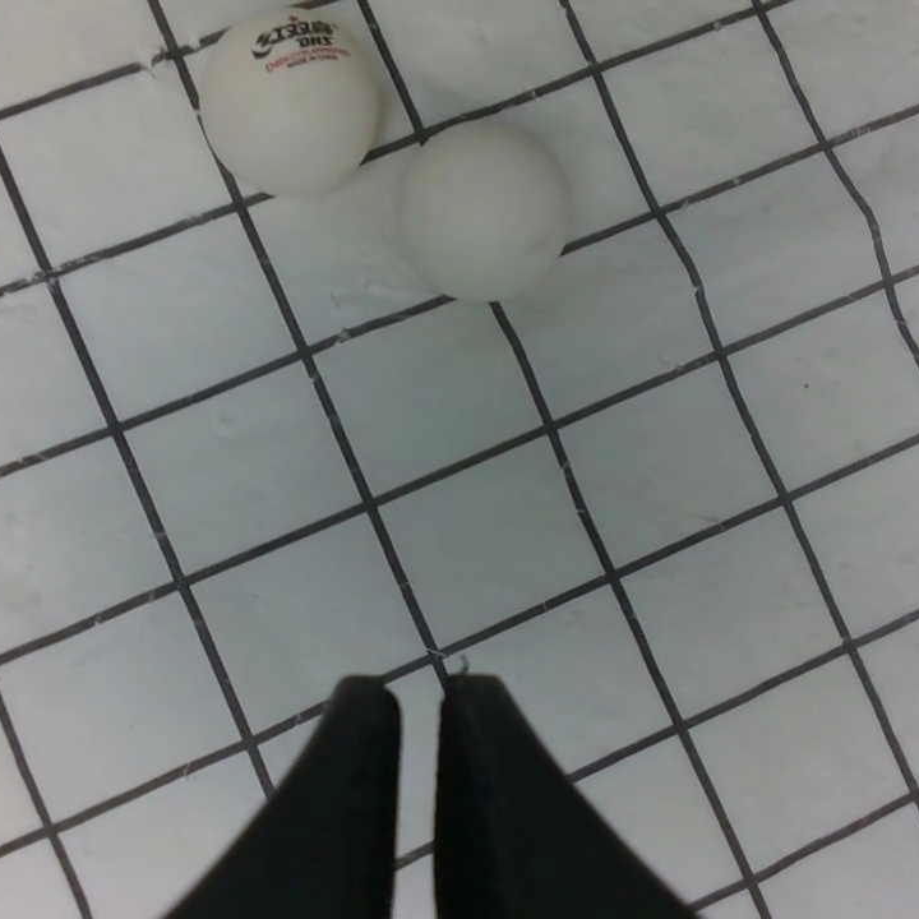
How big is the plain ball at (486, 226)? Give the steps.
Actual size ≈ 3.9 cm
Edge pixels: (465, 122), (502, 299)
Apparent size = √((502 − 465)² + (299 − 122)²) = 181 px
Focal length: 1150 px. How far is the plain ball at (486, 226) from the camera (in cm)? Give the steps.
Depth = focal length × actual size ÷ apparent size = 1150 × 3.9 ÷ 181 = 24.8 cm
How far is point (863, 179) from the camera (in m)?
0.29
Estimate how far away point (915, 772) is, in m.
0.28
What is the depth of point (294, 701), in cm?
26.4
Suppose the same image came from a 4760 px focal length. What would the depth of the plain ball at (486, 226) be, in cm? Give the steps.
Depth = focal length × actual size ÷ apparent size = 4760 × 3.9 ÷ 181 = 102.6 cm
